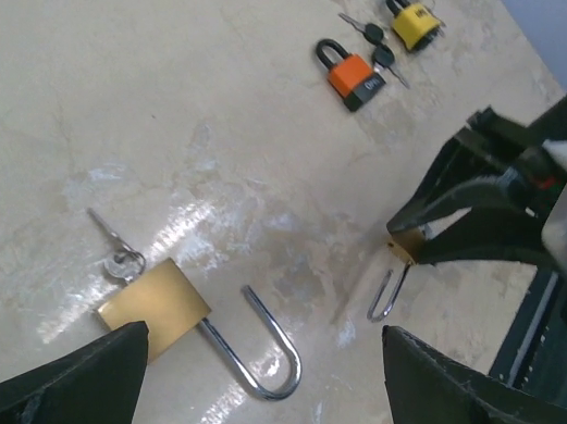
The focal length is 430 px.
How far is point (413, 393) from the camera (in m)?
0.113
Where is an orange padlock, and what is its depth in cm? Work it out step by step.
Position in the image: (353, 78)
Opposite edges: (316, 44), (370, 98)
Apparent size = √((370 - 316)² + (98 - 44)²) = 76 px
Real size ≈ 7.2 cm
Depth = focal length · real size / apparent size = 430 · 7.2 / 76 = 40.7 cm
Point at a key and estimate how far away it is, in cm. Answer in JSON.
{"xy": [382, 57], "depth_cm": 42.9}
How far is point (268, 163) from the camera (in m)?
0.341
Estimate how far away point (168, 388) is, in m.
0.264
